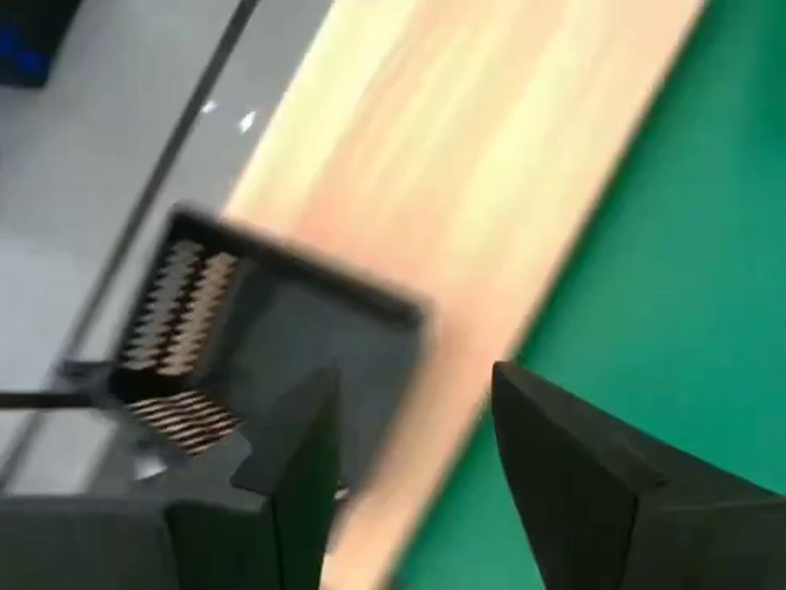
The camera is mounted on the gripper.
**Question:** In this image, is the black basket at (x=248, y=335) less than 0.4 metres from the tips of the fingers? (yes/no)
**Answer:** Yes

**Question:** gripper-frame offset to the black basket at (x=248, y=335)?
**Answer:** 0.080 metres left, 0.068 metres down, 0.184 metres forward

